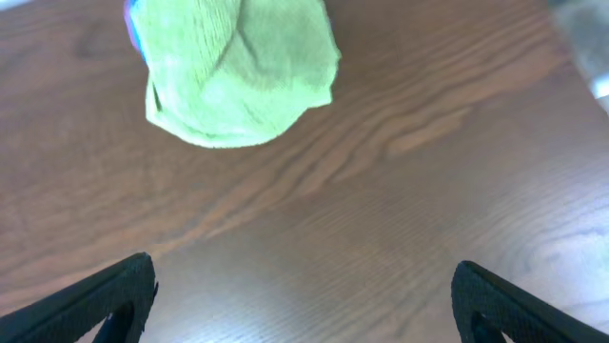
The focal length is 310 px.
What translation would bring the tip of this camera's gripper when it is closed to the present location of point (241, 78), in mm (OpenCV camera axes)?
(-57, -120, 194)

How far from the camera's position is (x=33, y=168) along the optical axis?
33.4cm

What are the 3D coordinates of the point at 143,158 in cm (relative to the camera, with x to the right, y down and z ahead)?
(-17.5, -1.3, 33.9)

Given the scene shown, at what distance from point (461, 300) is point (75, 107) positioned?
1.344ft

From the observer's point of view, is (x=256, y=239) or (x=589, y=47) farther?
(x=589, y=47)

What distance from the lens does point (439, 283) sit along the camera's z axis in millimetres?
330

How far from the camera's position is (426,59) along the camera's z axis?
1.199 ft

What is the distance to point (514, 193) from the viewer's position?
0.347 m

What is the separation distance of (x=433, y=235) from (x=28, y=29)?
0.519 metres

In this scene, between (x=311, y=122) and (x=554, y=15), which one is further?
(x=554, y=15)

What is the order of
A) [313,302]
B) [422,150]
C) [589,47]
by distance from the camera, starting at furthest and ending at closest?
[589,47], [422,150], [313,302]

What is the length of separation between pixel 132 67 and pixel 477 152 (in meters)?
0.408

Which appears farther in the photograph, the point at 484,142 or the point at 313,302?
the point at 484,142

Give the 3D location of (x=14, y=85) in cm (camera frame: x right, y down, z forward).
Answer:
(-32.4, -9.6, 34.6)

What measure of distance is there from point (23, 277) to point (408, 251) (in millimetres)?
407

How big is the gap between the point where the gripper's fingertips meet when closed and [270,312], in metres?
0.256

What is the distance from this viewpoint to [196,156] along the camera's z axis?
34.2 cm

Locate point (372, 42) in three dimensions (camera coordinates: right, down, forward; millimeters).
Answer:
(84, -152, 366)

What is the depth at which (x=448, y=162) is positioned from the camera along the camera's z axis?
349 millimetres

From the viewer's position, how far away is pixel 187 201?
335mm

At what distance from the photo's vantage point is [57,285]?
31.9 cm

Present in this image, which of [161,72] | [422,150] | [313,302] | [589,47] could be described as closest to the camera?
[161,72]

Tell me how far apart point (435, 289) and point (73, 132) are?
17.01 inches

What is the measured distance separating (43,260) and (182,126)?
21.0cm

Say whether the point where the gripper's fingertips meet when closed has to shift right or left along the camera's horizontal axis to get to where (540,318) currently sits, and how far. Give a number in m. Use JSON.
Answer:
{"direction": "right", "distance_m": 0.049}

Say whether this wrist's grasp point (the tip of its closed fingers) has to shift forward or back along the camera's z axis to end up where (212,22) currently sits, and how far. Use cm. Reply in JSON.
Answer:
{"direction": "forward", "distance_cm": 16.1}

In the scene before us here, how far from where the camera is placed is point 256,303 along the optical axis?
1.059 ft
